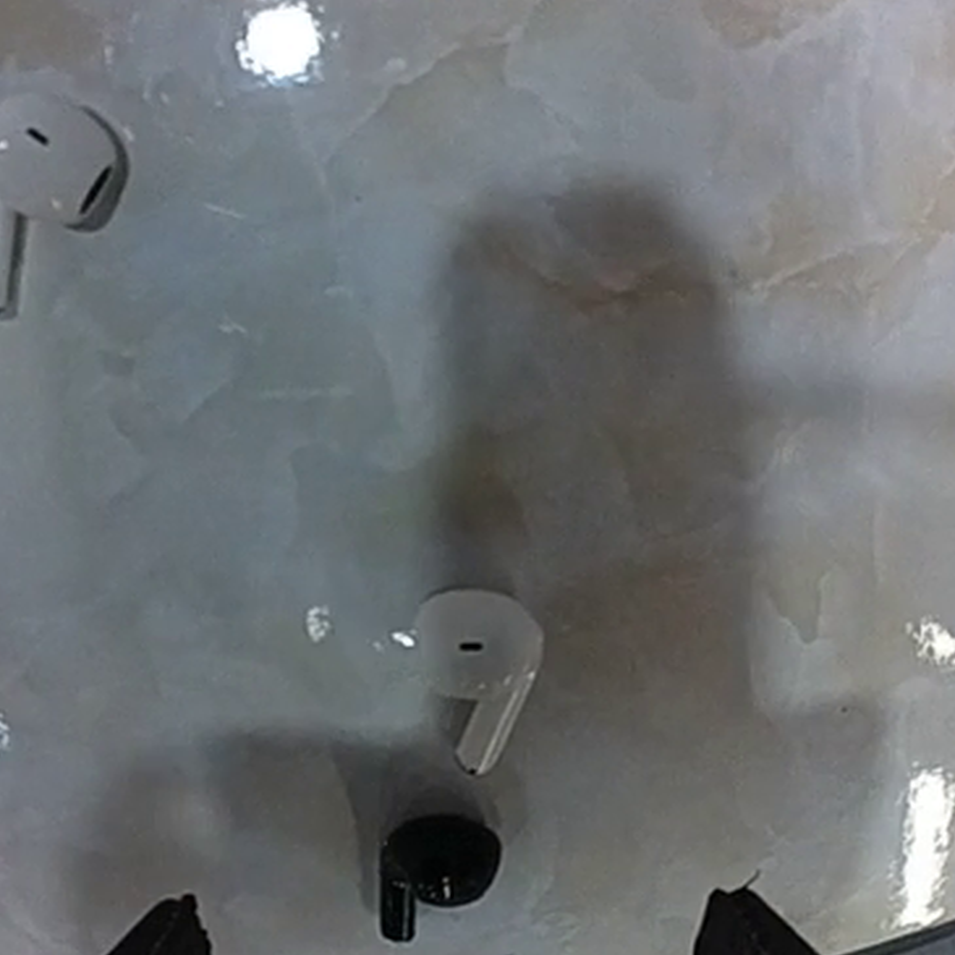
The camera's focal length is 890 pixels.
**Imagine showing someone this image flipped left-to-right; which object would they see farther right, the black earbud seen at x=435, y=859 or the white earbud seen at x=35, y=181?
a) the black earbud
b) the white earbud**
b

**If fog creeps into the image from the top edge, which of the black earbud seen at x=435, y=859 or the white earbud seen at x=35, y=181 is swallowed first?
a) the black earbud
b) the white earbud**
b

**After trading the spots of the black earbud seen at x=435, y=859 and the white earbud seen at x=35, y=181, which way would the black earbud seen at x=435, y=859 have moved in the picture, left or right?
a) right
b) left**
b

